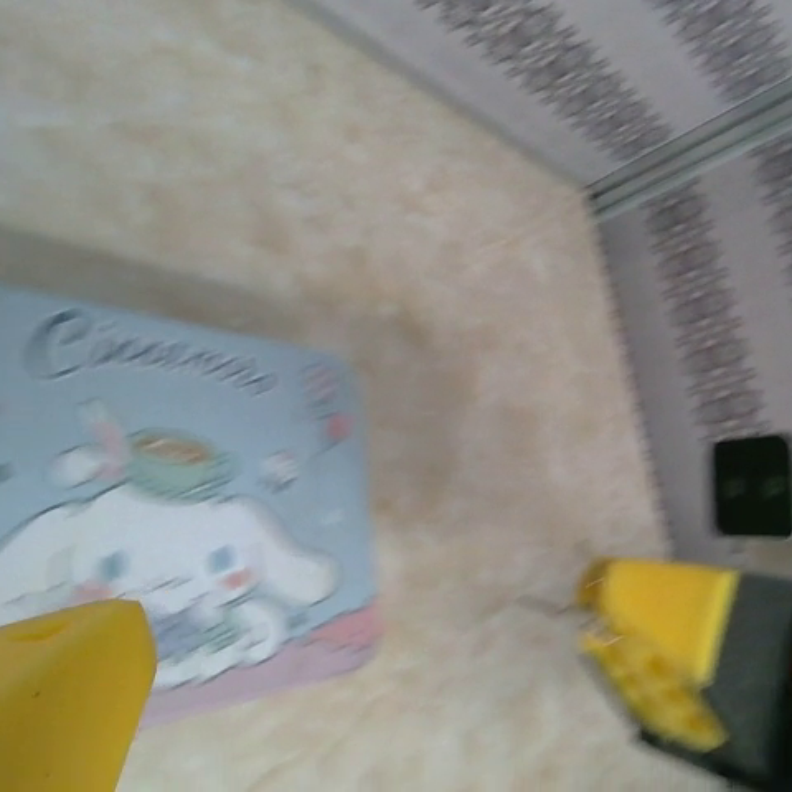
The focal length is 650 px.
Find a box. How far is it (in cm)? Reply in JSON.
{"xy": [154, 497], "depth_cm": 20.4}
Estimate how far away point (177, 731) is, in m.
0.260
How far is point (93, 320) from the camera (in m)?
0.203
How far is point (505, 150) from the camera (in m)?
0.627
